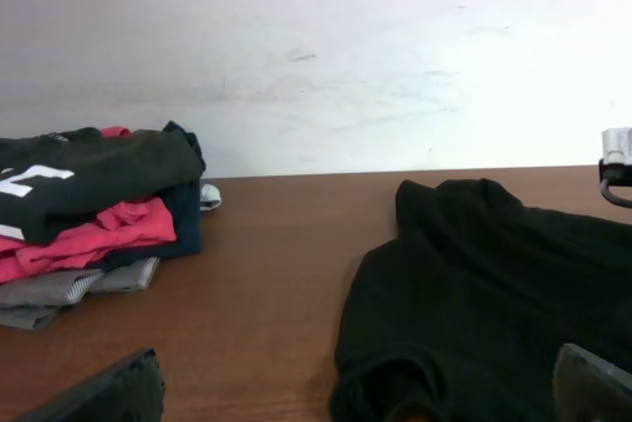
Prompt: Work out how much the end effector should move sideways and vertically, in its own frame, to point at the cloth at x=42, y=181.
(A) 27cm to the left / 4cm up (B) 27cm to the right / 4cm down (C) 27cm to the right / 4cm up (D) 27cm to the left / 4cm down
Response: D

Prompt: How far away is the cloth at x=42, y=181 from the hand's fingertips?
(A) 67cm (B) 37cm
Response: B

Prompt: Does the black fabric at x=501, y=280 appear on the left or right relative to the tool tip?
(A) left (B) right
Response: B

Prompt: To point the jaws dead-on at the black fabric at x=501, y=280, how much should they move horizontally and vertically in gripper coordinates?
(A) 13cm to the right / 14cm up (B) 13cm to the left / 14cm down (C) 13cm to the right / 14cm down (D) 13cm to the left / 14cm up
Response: C

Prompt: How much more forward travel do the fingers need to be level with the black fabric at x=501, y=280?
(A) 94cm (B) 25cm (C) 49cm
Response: B

